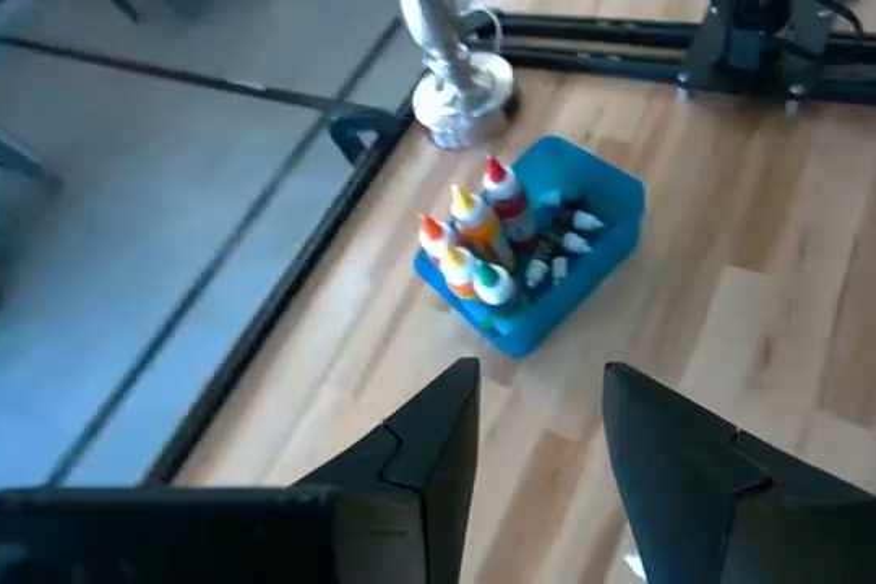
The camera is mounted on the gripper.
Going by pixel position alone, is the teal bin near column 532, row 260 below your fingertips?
No.
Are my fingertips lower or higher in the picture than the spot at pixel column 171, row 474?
Higher.
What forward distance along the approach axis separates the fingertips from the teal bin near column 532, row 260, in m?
0.390 metres.
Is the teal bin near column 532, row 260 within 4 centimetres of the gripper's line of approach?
No.
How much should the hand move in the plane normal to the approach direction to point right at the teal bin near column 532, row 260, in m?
Right 0.017 metres, then down 0.085 metres.
